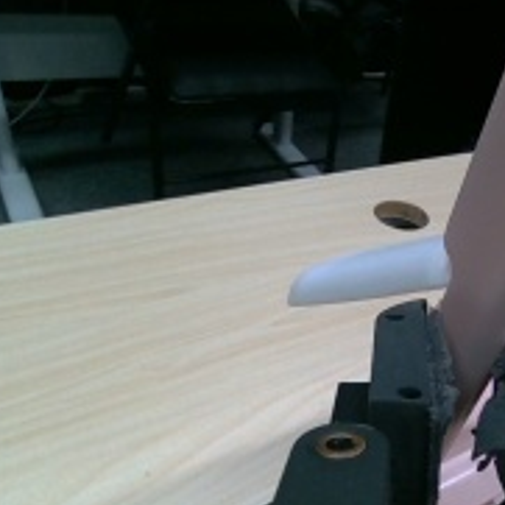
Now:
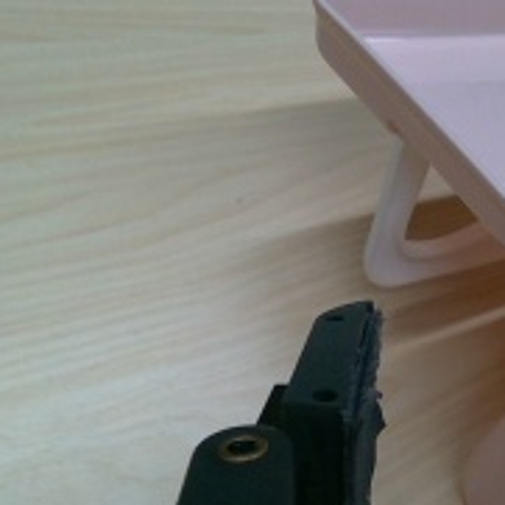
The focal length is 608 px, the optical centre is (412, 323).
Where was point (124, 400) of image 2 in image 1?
out of view
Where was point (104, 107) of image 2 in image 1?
[22, 399]
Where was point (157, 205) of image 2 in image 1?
[63, 495]
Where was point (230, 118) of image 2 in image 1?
[146, 386]
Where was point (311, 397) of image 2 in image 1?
on the gripper
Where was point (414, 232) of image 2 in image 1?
hidden
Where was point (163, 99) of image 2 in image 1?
[81, 378]
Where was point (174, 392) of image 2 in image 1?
out of view
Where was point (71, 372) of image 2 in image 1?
out of view
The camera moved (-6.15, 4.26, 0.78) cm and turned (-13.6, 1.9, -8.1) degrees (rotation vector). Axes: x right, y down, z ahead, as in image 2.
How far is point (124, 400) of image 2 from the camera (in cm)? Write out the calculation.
Match in image 1: out of view, so can't triangulate
Estimated depth ≈ 22.4 cm
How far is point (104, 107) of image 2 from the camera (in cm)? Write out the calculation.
Match in image 1: (22, 399)
Lens distortion: small
Without the rotation = (22, 399) rotated by (13.6, -1.9, 8.1) degrees = (-8, 195)
Parallax in x = -8 − 104 = -112 px
Pixels from centre = -8 − 412 = -420 px
Depth = (focal length × move right − pixels from centre × move ahead) ÷ parallax = (608 × (-6.15) − (-420) × 0.78) ÷ (-112) = (-3739.2 − (-327.6)) ÷ (-112) = -3411.6 ÷ (-112) = 30.5 cm
